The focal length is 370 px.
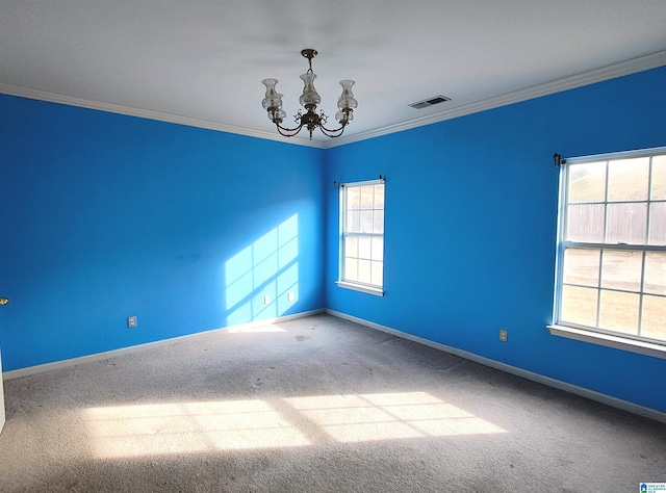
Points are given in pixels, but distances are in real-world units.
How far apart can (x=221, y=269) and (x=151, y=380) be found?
152cm

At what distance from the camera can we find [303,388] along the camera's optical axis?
303 cm

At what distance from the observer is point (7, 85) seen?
306 cm

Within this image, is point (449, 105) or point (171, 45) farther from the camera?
point (449, 105)

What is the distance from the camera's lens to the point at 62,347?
11.3 ft

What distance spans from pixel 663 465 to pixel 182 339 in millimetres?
4141

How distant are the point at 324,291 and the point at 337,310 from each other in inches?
14.6

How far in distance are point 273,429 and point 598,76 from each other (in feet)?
11.3

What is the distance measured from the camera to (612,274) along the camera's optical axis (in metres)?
2.79

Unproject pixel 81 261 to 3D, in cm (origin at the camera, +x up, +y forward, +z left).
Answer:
(-14, 350, 241)

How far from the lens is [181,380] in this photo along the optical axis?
3.19 m

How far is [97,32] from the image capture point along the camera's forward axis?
2176 millimetres

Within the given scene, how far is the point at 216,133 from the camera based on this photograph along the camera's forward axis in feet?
14.0

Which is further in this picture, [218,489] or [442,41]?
[442,41]

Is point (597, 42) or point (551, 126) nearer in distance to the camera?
point (597, 42)

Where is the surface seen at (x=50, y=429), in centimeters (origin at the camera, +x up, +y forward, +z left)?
(-121, 242, 187)

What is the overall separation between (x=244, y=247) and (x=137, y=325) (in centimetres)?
144

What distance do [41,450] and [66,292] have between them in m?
1.65

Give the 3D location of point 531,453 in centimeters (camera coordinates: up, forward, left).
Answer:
(-124, 218, -118)

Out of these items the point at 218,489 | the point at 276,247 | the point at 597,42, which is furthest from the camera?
the point at 276,247

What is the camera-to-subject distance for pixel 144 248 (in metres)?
3.85

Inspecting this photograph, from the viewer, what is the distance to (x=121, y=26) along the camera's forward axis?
6.91 ft

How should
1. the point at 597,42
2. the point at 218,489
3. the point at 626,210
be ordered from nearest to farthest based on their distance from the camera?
the point at 218,489
the point at 597,42
the point at 626,210
